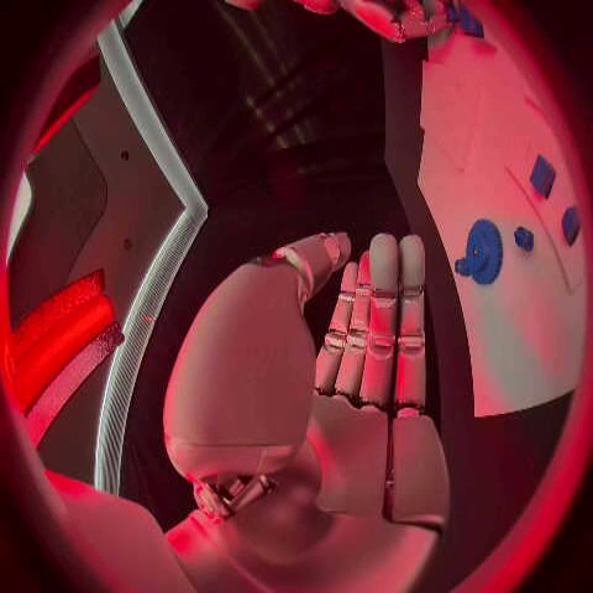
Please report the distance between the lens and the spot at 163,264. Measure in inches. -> 49.7 in
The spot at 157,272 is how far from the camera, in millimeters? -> 1220 mm
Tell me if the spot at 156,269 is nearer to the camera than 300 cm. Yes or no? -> yes
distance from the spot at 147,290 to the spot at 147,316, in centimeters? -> 18.7 cm
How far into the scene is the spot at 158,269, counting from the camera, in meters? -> 1.228 m
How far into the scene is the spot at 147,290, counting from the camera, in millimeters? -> 1151 mm
